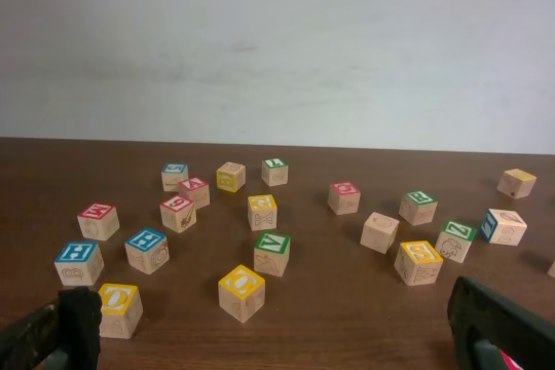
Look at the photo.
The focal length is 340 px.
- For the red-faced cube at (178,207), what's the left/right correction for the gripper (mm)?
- left by 101 millimeters
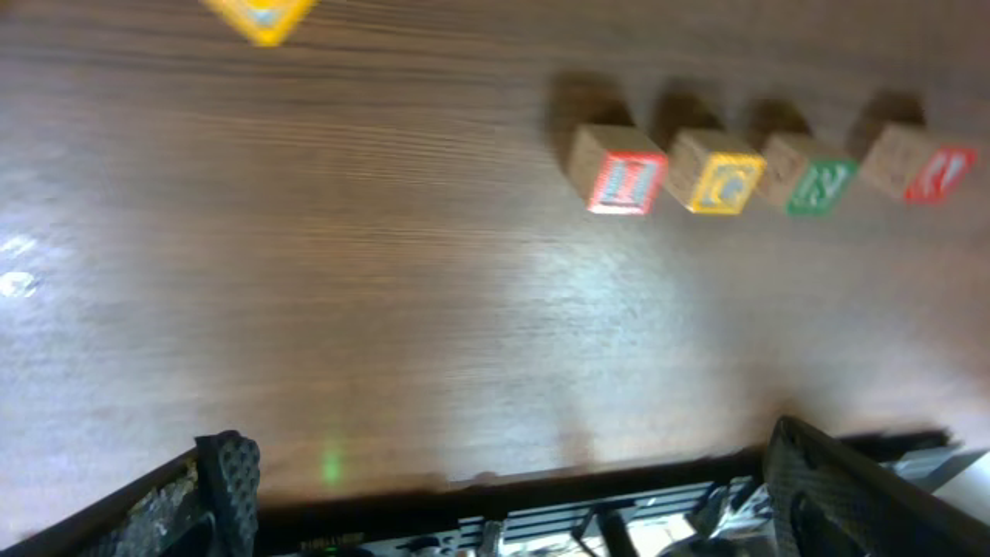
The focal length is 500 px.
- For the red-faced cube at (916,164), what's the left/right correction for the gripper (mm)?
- right by 221 millimeters
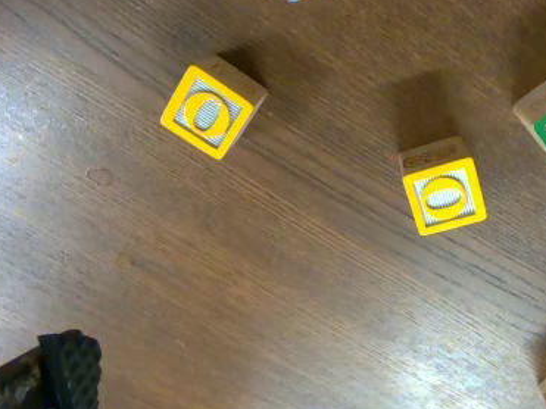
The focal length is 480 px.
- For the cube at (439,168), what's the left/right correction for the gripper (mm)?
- right by 45 millimeters
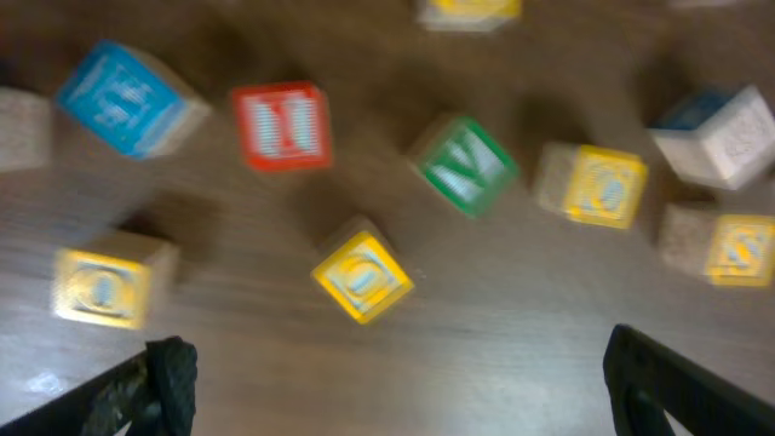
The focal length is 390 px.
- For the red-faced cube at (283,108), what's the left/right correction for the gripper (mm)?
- left by 39 millimeters
